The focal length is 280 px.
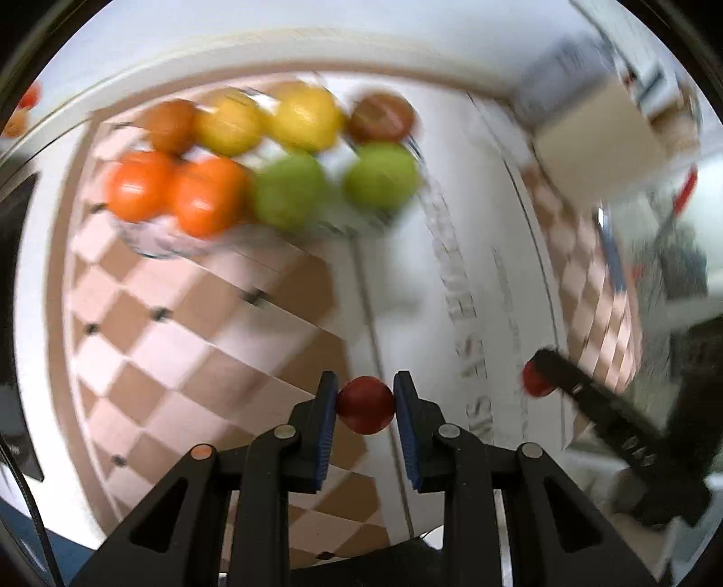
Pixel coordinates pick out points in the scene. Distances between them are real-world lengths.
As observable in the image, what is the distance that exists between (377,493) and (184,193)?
11.61 inches

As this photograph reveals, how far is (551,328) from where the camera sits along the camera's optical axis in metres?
0.298

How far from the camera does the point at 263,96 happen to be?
0.793 ft

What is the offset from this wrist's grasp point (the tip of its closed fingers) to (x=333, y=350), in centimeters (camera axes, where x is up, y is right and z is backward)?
(-0.2, -2.4, -9.5)

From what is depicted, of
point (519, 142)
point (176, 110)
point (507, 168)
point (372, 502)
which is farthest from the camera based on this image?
point (519, 142)

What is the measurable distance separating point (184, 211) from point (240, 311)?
0.301ft

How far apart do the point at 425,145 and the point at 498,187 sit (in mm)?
111

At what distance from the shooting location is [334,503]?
203mm

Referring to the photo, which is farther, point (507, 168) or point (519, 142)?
point (519, 142)

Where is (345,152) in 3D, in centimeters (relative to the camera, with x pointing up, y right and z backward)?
(15.4, -1.8, -24.6)

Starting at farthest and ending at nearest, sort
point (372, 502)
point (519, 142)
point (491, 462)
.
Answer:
1. point (519, 142)
2. point (372, 502)
3. point (491, 462)

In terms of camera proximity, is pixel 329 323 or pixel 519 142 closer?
pixel 329 323

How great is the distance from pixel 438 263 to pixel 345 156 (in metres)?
0.140

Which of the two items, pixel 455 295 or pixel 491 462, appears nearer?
pixel 491 462

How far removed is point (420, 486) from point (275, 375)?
0.170 meters

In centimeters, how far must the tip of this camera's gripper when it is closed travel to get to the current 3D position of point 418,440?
5.9

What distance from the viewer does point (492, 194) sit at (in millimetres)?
302

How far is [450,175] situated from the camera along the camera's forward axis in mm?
287

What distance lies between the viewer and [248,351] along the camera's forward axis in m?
0.207

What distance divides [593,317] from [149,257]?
0.580 m

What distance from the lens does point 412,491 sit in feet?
0.729

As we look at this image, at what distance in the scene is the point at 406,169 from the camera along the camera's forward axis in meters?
0.197

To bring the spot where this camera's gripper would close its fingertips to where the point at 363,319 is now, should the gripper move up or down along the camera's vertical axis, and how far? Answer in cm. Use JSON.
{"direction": "up", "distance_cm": 2.3}

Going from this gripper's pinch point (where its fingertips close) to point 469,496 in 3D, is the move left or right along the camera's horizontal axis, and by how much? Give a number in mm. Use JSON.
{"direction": "right", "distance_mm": 24}

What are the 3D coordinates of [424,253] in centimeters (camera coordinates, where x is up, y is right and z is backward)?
(5.2, 6.0, -26.1)

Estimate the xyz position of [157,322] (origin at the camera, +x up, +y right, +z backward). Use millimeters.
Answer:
(-14, -175, -188)

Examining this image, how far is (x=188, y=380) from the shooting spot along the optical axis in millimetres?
189
